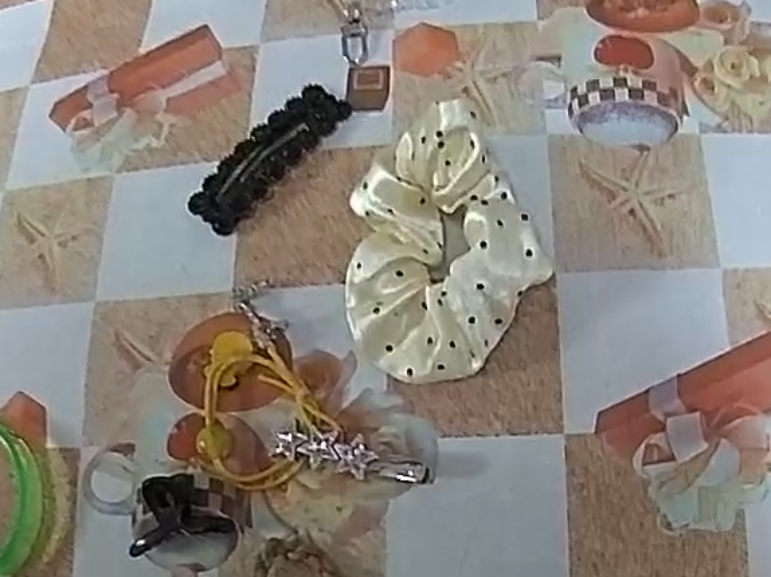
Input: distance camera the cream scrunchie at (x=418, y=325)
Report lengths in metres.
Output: Approximately 0.312 metres.
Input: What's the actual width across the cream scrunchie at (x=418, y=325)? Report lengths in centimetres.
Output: Approximately 7.2 centimetres.
